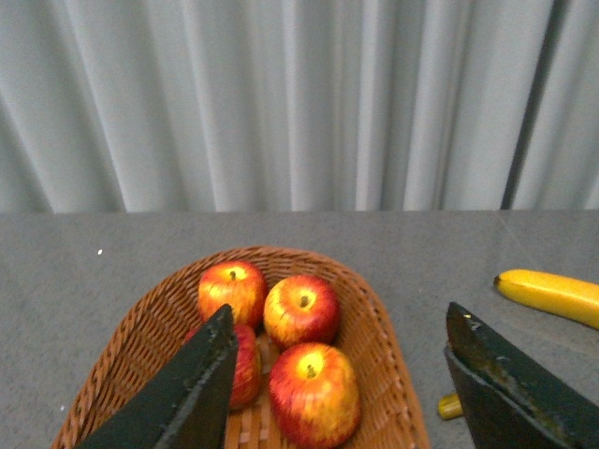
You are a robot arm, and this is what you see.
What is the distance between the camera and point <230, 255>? It's about 0.411 m away.
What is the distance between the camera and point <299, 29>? It's about 0.495 m away.
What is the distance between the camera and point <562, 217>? It's about 0.596 m away.
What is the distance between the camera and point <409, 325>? It's about 0.405 m away.
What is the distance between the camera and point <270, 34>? It's about 0.525 m away.
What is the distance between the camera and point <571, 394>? It's about 0.067 m away.
